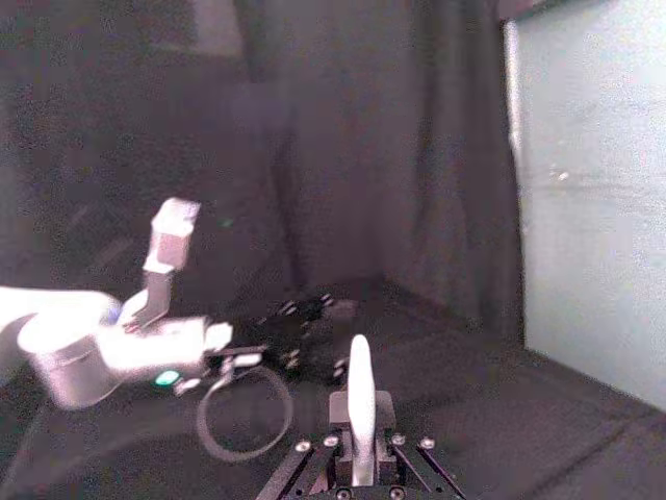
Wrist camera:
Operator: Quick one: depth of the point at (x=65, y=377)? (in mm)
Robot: 361
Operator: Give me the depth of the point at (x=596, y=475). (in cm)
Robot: 34
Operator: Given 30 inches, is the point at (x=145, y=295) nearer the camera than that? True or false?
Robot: True
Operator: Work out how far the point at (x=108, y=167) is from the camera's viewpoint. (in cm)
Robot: 74
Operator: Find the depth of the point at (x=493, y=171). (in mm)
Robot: 834
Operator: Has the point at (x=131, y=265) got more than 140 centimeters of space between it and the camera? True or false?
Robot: False
